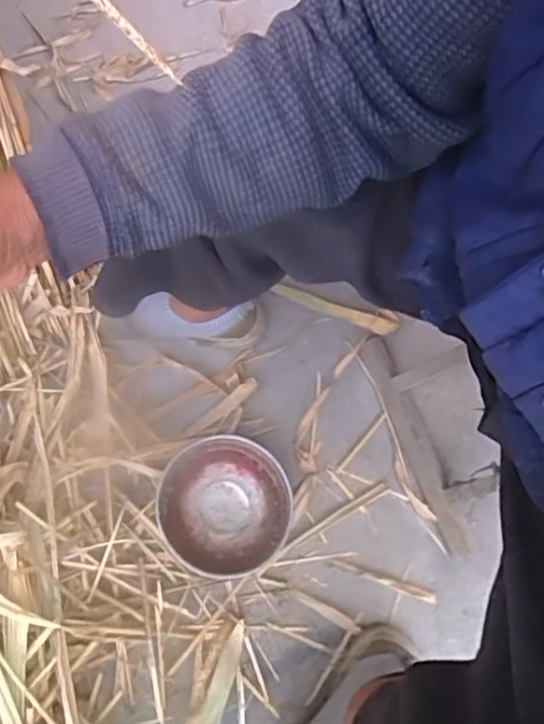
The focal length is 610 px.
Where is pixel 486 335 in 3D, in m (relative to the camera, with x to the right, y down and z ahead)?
(0.101, -0.016, 0.315)

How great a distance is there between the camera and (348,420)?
0.869 meters

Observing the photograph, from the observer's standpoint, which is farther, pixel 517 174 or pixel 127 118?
pixel 127 118

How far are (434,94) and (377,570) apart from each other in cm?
63.5

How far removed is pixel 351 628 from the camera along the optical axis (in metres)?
0.799

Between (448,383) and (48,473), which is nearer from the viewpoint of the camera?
(48,473)

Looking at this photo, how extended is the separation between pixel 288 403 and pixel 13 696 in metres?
0.476

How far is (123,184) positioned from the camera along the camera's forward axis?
298mm

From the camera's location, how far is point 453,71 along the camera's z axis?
313mm

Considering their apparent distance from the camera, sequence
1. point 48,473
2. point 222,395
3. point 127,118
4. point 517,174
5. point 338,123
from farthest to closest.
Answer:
point 222,395 → point 48,473 → point 338,123 → point 127,118 → point 517,174

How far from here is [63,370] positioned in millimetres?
810

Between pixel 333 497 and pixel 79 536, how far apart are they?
0.329 metres

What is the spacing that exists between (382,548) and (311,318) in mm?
324

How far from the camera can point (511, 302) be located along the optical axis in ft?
0.968

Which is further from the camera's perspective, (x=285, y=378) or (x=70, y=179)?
(x=285, y=378)

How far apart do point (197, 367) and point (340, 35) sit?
1.970 ft

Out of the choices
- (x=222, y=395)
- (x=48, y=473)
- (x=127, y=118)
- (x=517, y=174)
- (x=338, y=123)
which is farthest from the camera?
(x=222, y=395)

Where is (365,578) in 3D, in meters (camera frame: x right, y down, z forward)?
(0.107, 0.266, 0.817)

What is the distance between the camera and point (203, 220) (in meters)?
0.350

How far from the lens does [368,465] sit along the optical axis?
858 millimetres

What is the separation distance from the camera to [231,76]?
12.94 inches

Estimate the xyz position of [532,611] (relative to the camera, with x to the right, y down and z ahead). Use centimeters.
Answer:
(15.2, 14.8, 41.0)

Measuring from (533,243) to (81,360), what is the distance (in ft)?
2.134
